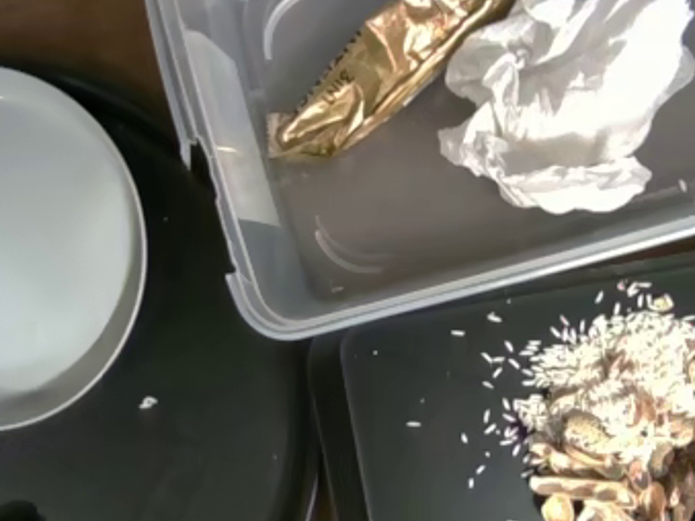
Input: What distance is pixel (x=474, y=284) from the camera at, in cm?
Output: 23.5
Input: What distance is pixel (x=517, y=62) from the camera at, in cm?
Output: 29.1
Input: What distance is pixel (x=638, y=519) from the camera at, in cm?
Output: 31.1
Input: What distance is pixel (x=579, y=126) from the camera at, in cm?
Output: 27.7
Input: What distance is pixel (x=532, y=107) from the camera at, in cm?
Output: 27.8
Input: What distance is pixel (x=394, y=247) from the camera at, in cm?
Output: 33.4
